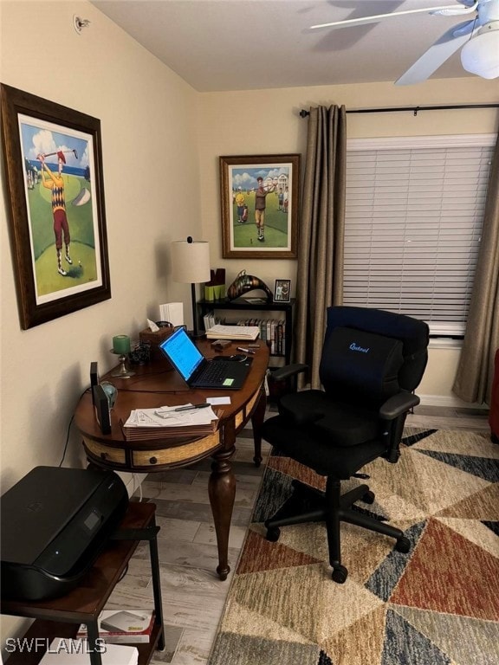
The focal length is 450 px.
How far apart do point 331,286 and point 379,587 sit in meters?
2.08

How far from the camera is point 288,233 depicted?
3.49 metres

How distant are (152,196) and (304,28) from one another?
1180mm

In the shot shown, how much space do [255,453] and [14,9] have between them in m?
2.41

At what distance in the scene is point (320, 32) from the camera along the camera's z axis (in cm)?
224

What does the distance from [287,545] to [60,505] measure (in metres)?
1.25

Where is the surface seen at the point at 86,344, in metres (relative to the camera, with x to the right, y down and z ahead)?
(-0.74, 0.05, 2.01)

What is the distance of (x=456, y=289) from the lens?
3.49 metres

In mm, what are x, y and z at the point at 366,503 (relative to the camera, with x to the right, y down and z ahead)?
(632, 927, 2414)

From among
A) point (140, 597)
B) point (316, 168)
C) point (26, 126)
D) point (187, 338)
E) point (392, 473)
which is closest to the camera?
point (26, 126)

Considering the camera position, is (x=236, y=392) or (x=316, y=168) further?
(x=316, y=168)

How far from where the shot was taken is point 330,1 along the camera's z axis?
6.23 ft

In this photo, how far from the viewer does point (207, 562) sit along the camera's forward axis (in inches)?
80.2

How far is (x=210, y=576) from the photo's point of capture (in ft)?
6.43

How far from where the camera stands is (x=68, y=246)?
1.82m

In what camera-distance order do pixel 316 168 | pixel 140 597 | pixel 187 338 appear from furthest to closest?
1. pixel 316 168
2. pixel 187 338
3. pixel 140 597

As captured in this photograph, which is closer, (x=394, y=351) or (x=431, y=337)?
(x=394, y=351)

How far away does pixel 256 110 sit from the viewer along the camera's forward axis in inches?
132

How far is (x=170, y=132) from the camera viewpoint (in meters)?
2.88

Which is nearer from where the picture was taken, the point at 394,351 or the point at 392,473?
the point at 394,351

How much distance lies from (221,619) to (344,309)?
1.54 m

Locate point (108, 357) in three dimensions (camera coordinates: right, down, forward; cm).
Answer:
(-70, 12, 221)

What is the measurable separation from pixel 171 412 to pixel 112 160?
1.30 m
